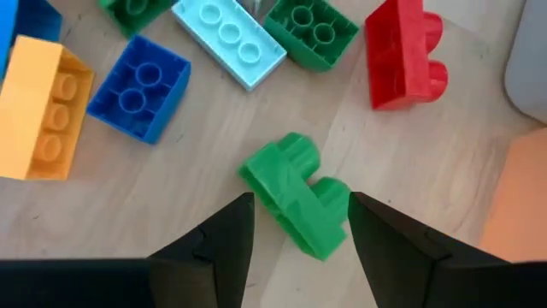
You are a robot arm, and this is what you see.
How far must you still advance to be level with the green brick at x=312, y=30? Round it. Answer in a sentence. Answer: The forward offset of the green brick at x=312, y=30 from the gripper's fingertips along the tool axis is 0.08 m.
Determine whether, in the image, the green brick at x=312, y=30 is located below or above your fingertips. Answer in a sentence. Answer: The green brick at x=312, y=30 appears above the fingertips in the image.
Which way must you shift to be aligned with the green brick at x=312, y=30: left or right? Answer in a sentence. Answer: In the photo, the green brick at x=312, y=30 is found to the right of the gripper.
